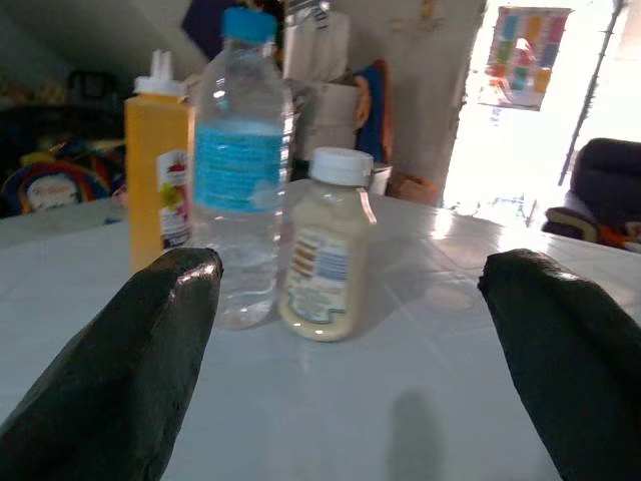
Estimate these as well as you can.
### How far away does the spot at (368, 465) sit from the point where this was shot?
197 millimetres

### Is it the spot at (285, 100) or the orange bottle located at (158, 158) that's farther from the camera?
The orange bottle located at (158, 158)

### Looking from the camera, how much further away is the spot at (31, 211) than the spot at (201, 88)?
1096 millimetres

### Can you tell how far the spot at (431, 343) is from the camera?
309 millimetres

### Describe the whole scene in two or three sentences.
Three bottles stand close together on a shiny white surface, with two dark gripper fingers reaching in from the left and right edges. Behind them is a cluttered room with assorted items on the left and a dark padded seat on the right. Bright light comes in from an opening on the right, where a colorful hanging can be seen.

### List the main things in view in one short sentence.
In view are a yellow-orange squeeze bottle, a clear bottle with a blue cap, a cream-colored bottle with a white cap, two dark gripper fingers and a dark seat.

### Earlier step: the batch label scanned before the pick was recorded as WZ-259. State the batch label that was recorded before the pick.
WZ-259

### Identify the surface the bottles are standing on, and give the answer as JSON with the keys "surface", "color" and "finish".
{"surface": "tabletop", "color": "white", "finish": "shiny"}

